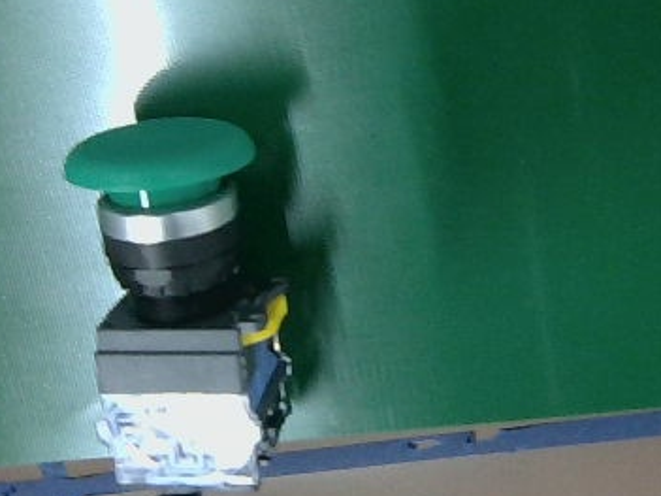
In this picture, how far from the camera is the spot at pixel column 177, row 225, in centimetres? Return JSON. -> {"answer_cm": 17.4}
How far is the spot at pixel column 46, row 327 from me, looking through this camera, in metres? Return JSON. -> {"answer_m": 0.226}
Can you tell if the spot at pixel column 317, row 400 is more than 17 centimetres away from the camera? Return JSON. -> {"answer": true}
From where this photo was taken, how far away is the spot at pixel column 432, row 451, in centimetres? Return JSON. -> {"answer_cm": 30.9}
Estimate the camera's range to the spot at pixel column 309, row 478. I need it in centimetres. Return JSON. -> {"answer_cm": 32.3}
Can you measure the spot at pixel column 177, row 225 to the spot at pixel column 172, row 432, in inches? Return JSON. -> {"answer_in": 1.7}
